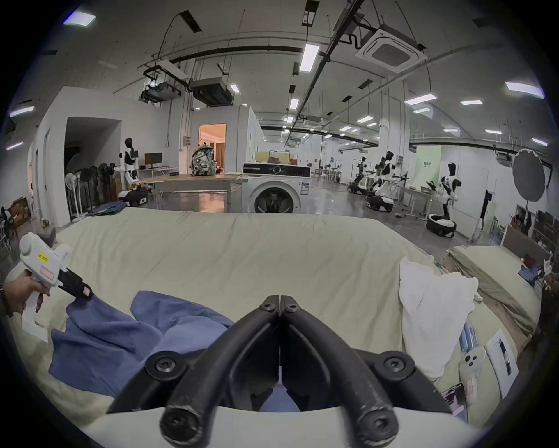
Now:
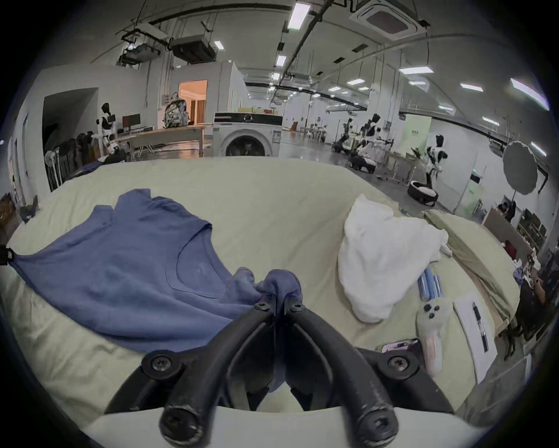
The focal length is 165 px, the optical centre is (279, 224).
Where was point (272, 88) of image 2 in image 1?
[286, 131]
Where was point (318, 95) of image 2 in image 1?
[330, 136]
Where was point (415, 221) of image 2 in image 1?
[453, 277]
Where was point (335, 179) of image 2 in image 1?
[374, 238]
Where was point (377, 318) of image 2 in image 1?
[434, 378]
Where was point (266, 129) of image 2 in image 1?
[295, 181]
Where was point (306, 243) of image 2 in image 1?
[375, 324]
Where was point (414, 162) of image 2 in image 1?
[429, 195]
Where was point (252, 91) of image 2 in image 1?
[267, 134]
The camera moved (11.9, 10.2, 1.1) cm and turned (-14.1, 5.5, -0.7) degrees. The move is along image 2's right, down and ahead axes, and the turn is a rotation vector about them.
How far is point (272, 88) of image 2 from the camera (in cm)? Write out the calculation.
Match in image 1: (286, 131)
Lens distortion: too large to triangulate
Depth: about 594.8 cm
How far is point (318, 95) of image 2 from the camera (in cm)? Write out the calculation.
Match in image 1: (330, 136)
Lens distortion: too large to triangulate
Depth: about 566.3 cm
